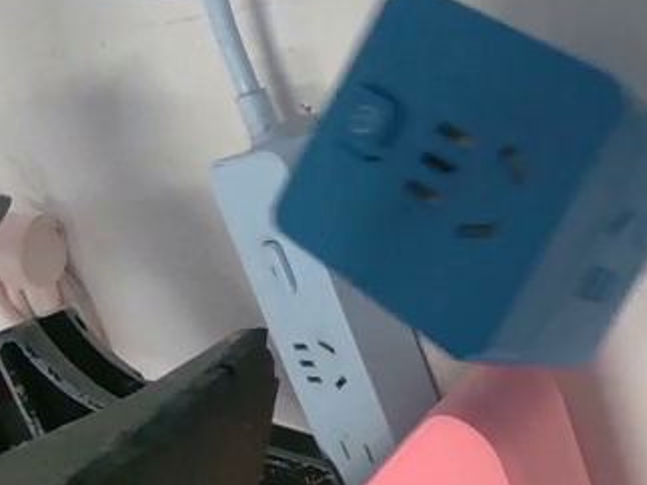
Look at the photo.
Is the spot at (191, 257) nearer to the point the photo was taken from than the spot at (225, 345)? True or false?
False.

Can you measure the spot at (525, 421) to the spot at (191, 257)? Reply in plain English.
Roughly 0.199 m.

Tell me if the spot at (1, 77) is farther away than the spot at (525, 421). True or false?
True.

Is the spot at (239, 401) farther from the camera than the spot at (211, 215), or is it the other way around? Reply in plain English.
I'd go with the spot at (211, 215).

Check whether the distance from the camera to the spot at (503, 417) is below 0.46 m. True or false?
True.

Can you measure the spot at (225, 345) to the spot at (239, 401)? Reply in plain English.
approx 0.009 m

